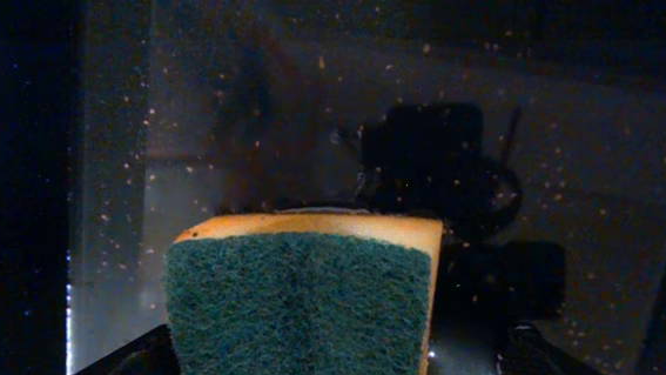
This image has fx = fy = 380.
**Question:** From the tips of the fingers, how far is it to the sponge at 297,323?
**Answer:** 1.9 centimetres.

